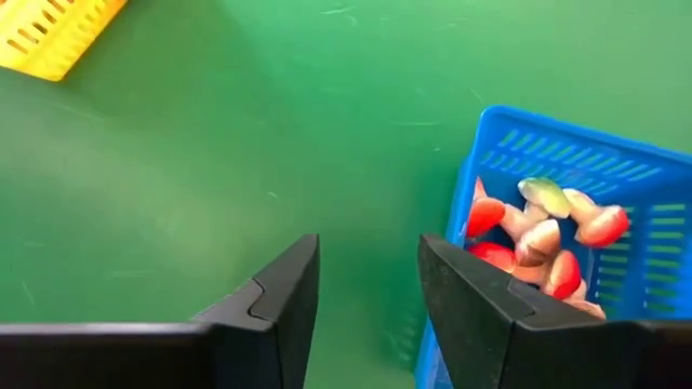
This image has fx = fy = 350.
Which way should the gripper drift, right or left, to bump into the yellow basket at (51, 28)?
Left

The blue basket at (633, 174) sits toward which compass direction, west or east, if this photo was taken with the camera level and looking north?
East

